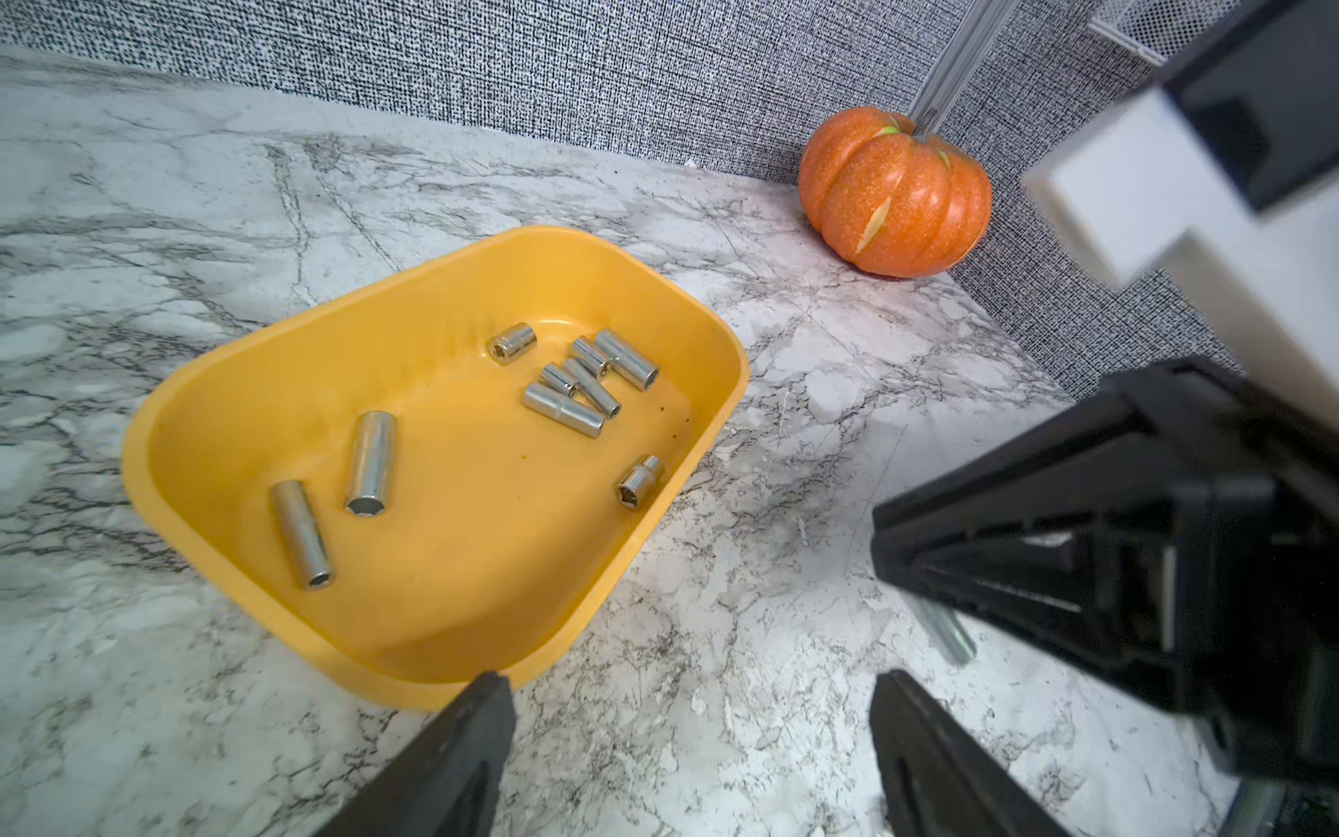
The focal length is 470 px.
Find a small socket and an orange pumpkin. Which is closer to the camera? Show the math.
Small socket: at (634, 489), depth ≈ 24.8 cm
Orange pumpkin: at (895, 196), depth ≈ 46.4 cm
Comparison: 24.8 < 46.4
Closer to the camera: small socket
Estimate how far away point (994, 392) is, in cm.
48.6
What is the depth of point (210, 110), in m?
0.324
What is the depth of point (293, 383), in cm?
18.9
